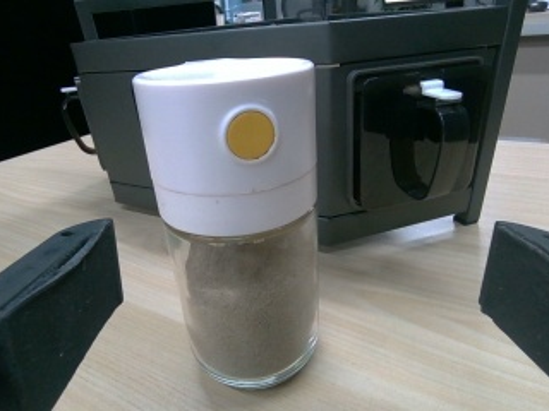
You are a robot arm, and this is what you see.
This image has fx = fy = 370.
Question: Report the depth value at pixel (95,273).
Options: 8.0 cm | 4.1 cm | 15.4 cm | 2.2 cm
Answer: 8.0 cm

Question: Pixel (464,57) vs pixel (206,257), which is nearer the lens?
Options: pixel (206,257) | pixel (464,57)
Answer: pixel (206,257)

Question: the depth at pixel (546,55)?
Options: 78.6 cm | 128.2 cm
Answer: 128.2 cm

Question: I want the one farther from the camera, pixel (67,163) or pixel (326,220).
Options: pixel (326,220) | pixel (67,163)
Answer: pixel (67,163)

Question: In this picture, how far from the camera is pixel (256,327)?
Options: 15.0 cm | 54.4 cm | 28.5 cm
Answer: 15.0 cm

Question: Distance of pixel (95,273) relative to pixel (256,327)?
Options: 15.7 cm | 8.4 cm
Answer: 8.4 cm

